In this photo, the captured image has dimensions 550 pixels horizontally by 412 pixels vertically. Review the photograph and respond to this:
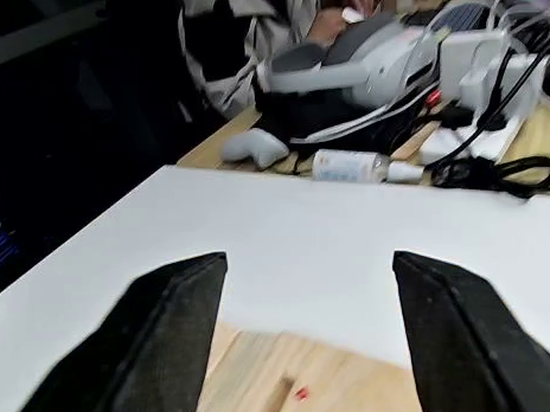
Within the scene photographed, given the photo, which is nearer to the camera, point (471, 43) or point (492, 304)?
point (492, 304)

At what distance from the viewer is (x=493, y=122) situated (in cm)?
42.5

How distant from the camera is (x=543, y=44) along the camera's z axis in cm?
42.9

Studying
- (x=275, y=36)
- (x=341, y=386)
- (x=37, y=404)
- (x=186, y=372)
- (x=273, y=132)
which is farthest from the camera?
(x=275, y=36)

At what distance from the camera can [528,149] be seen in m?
0.424

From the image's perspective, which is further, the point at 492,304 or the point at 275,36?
the point at 275,36

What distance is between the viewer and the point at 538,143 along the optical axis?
42.6 cm

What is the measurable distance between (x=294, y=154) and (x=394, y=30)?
0.224 m

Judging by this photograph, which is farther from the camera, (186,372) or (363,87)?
(363,87)

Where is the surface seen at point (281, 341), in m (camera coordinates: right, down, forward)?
(0.005, 0.105, 0.271)

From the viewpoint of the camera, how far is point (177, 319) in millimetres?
70

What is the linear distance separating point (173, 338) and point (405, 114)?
20.90 inches

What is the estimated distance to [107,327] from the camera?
63 millimetres

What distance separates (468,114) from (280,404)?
1.338 ft

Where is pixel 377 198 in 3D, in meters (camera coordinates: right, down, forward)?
(0.122, -0.009, 0.420)

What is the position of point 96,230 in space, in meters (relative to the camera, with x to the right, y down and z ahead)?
(-0.258, 0.037, 0.551)

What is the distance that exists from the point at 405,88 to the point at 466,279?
505 millimetres

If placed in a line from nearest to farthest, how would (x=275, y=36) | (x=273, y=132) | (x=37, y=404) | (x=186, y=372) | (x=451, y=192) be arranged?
(x=37, y=404), (x=186, y=372), (x=451, y=192), (x=273, y=132), (x=275, y=36)

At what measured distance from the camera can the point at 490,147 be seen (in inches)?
15.93

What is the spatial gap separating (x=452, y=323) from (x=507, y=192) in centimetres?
36.6

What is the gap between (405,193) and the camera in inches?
16.17

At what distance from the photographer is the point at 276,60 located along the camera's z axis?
658mm

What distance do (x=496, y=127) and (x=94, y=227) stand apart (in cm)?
56.5
